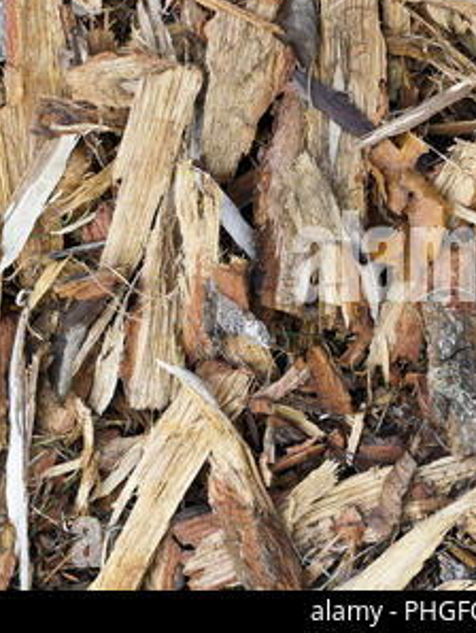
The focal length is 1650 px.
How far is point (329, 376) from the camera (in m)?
0.56
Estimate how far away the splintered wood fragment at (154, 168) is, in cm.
55.9
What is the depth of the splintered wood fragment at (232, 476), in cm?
54.5
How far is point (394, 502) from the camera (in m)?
0.55
